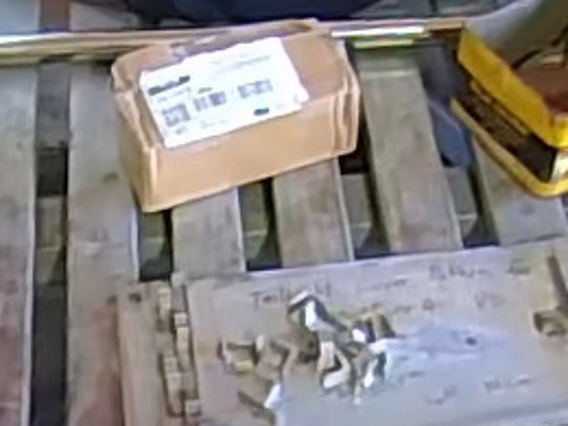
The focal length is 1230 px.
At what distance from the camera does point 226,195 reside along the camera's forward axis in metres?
0.898

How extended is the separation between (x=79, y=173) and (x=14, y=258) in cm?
9.0

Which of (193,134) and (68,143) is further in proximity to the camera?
(68,143)

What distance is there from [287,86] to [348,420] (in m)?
0.236

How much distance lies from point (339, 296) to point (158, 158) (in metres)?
0.156

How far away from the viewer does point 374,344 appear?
81.1 cm

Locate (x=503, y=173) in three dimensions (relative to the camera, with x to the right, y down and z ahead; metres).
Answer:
(0.158, -0.029, 0.911)

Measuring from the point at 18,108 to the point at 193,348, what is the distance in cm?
26.5

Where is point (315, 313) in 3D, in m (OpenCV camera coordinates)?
(0.020, 0.067, 0.828)

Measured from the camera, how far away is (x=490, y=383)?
80.5 centimetres

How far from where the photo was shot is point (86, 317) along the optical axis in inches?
32.71

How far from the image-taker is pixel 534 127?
0.848 m

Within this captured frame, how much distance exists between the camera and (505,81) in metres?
0.851

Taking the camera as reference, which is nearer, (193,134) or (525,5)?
(193,134)

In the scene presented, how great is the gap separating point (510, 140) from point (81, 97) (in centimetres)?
32.8

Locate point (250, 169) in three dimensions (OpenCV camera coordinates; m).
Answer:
(-0.025, -0.032, 0.897)

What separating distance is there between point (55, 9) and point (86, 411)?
373 millimetres

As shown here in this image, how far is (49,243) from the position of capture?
3.023 feet

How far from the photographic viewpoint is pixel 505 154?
3.003ft

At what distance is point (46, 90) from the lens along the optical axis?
96.3 cm
